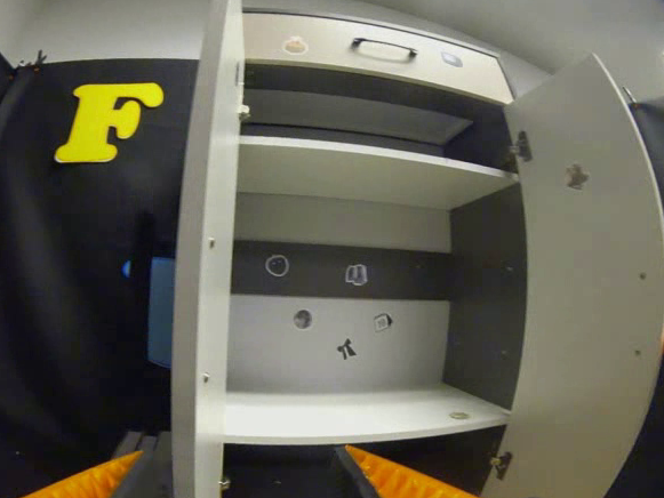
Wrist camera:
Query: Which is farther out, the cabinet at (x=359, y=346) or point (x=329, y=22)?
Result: The cabinet at (x=359, y=346).
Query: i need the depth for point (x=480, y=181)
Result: 62.9cm.
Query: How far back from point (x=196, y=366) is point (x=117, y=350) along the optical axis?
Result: 56.6cm.
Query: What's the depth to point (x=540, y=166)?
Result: 52.1cm.
